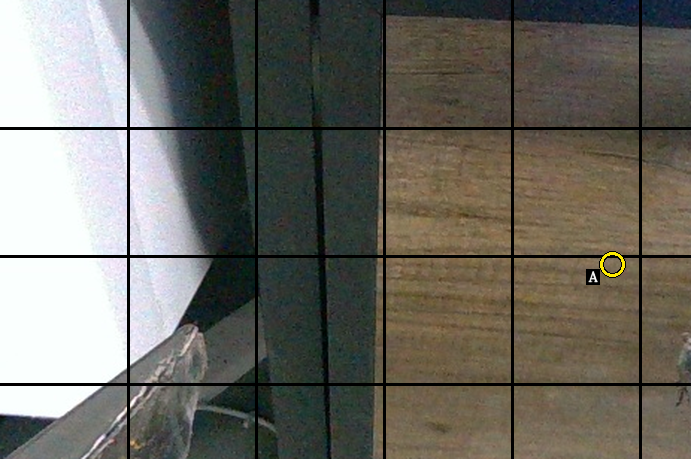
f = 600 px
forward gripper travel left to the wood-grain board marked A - 18.9 cm
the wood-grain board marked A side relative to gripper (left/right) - right
